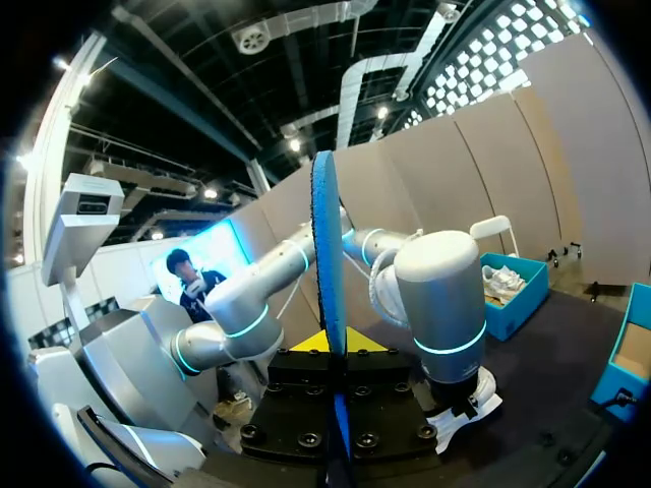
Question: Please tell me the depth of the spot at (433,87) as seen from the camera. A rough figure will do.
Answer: The spot at (433,87) appears at a camera distance of 3.76 m.

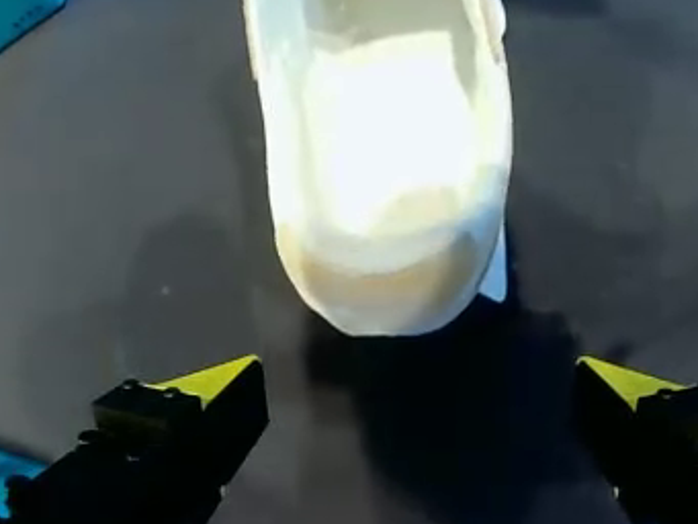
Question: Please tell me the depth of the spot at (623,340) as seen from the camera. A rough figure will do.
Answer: The spot at (623,340) appears at a camera distance of 0.19 m.

